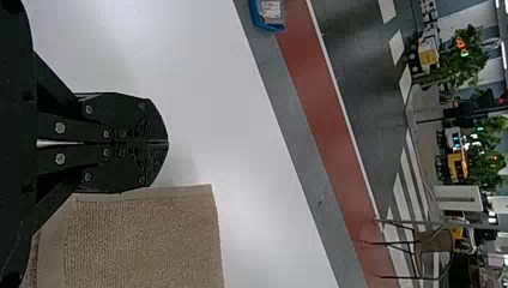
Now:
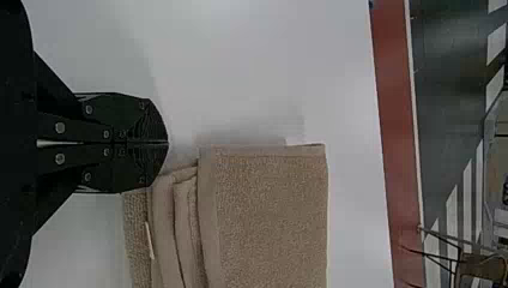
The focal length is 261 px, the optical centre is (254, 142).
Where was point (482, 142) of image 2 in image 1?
[408, 130]
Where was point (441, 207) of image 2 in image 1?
[390, 196]
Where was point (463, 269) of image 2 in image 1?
[419, 248]
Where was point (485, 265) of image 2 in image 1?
[437, 239]
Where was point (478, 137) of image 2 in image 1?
[404, 127]
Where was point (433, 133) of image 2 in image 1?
[366, 131]
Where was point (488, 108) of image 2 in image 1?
[405, 101]
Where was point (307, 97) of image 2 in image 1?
[185, 120]
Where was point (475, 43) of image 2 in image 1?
[380, 49]
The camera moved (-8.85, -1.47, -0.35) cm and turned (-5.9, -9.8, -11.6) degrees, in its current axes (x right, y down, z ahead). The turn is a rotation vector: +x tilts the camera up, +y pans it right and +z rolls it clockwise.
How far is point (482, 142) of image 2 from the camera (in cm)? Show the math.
Same point in image 1: (408, 130)
Lens distortion: small
Corrected for the turn = (408, 130) rotated by (5.9, 9.8, 11.6) degrees = (478, 140)
Shift in x = 478 - 482 = -4 px, too small to triangulate
Depth by eye ≈ 532.6 cm
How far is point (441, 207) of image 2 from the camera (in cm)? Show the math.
Same point in image 1: (390, 196)
Lens distortion: small
Corrected for the turn = (390, 196) rotated by (5.9, 9.8, 11.6) degrees = (436, 206)
Shift in x = 436 - 441 = -5 px, too small to triangulate
Depth by eye ≈ 376.8 cm
